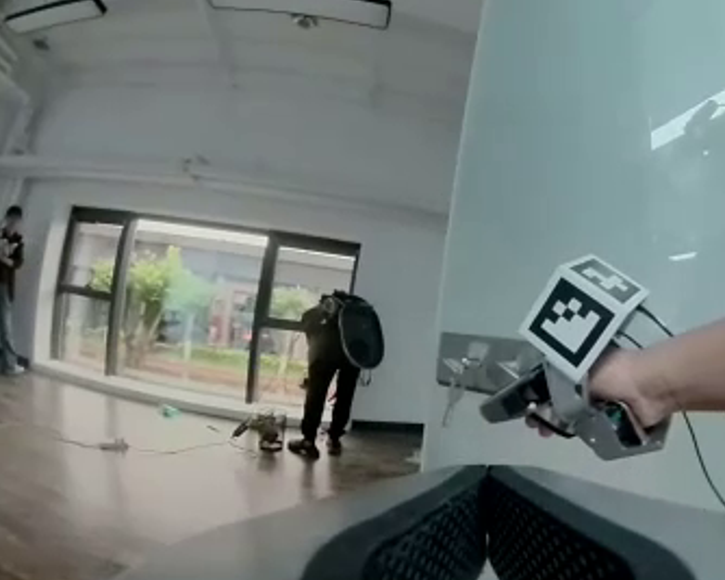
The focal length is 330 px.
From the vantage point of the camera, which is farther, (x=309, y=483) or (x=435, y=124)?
(x=435, y=124)

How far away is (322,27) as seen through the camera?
2489 mm

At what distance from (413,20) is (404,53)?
354mm

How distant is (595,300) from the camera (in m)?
0.210

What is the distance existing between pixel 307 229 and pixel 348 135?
996mm

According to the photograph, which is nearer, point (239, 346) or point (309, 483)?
point (309, 483)

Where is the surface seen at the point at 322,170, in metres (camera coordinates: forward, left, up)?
(3.183, 0.417, 1.135)

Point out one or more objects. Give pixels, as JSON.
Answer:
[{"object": "door", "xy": [717, 181]}]

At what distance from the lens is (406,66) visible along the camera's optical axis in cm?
266.9

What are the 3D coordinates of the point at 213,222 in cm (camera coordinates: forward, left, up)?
(349.9, 156.2, 68.5)

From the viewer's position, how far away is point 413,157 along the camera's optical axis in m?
3.114

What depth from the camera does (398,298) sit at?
10.588 feet

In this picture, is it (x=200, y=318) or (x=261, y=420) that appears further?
(x=200, y=318)

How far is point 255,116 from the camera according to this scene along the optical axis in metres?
3.248

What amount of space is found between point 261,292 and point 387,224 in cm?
148.0

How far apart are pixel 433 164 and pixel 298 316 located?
2056mm

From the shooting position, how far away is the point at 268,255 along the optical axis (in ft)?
11.699

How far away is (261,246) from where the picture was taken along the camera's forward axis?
3.616m
